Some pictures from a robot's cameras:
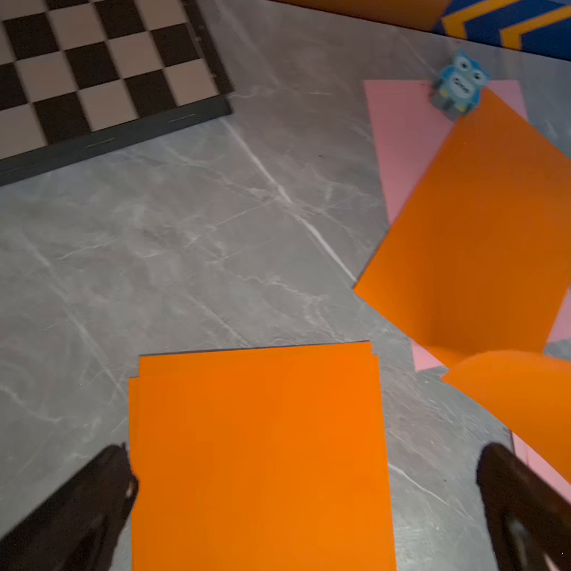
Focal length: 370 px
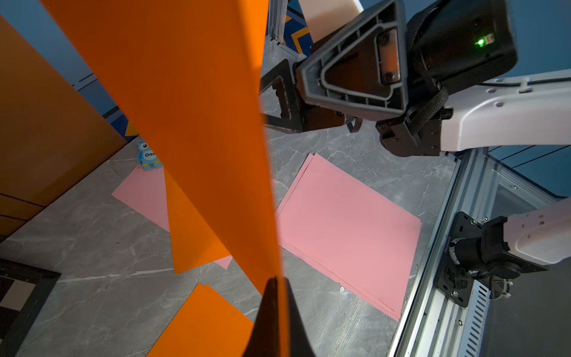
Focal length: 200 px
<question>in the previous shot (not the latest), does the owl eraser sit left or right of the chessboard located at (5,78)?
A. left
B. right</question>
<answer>B. right</answer>
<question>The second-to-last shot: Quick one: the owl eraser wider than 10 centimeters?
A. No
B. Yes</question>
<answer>A. No</answer>
